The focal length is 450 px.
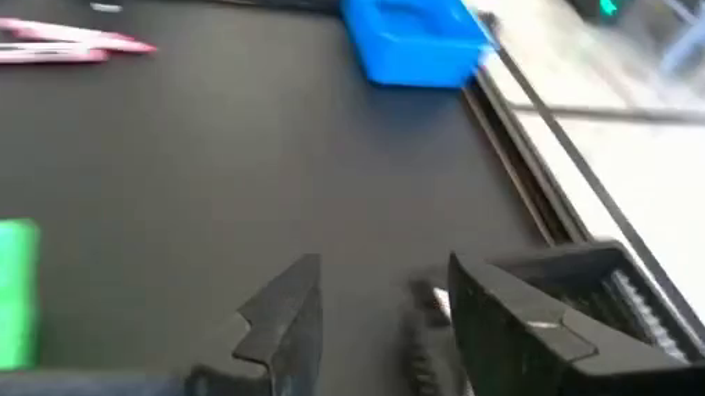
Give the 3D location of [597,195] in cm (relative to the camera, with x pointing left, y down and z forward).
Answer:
(-91.5, -0.7, 169.8)

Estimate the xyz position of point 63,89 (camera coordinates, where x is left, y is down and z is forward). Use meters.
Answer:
(0.210, -0.079, 0.323)

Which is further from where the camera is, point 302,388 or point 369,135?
point 369,135

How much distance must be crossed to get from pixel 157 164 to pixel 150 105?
6.0 centimetres

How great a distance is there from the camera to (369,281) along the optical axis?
0.921ft

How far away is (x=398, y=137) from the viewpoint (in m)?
0.378

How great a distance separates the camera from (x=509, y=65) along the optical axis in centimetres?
218.8

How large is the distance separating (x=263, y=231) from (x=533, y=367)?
0.766 ft

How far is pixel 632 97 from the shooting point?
2.281 m

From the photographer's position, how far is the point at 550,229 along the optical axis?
0.345 meters

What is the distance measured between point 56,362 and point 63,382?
0.219 m

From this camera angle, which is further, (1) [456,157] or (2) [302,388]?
(1) [456,157]

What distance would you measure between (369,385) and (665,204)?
1.952 m

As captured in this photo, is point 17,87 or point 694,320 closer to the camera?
point 17,87

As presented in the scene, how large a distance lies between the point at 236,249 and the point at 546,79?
2241mm

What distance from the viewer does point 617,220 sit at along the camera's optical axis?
162.7cm

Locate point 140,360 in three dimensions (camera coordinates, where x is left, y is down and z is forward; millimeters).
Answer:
(105, 81, 219)

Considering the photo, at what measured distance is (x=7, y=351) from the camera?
0.160 m

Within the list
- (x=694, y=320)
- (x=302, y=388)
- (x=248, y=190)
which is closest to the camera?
(x=302, y=388)

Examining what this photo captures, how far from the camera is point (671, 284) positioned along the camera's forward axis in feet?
4.875

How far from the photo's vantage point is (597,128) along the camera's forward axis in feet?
6.602

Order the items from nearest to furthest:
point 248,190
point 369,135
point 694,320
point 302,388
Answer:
point 302,388 → point 248,190 → point 369,135 → point 694,320

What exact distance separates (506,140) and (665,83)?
8.789ft
